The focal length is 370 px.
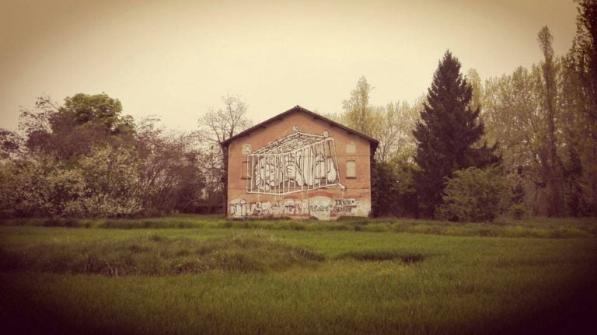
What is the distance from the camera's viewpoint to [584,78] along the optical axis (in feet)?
28.2

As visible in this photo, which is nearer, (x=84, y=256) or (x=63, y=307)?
(x=63, y=307)

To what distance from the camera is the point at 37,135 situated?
107 feet

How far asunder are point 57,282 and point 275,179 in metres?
24.9

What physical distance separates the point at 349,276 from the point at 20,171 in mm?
31790

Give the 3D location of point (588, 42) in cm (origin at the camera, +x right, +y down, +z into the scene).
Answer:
(590, -254, 745)

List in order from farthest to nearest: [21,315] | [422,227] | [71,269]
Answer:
[422,227], [71,269], [21,315]

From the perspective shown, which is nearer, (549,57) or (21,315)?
(21,315)

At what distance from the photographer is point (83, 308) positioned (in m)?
5.72

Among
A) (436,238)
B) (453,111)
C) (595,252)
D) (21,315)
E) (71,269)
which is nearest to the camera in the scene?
(21,315)

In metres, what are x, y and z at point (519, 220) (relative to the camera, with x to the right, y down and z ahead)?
(16.97, 4.06, 28.14)

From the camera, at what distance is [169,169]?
3684 centimetres

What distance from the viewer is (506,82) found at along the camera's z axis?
39531 millimetres

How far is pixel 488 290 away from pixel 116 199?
98.2ft

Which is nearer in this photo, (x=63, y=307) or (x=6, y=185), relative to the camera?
(x=63, y=307)

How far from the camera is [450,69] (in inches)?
1443

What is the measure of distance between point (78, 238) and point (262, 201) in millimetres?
17573

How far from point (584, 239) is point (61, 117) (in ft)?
140

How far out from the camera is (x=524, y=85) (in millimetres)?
37125

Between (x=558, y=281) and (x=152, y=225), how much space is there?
22.1 meters

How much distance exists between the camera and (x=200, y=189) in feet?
148

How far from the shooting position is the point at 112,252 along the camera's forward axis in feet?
33.3

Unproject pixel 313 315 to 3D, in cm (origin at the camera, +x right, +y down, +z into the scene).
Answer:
(22, 219, 543)
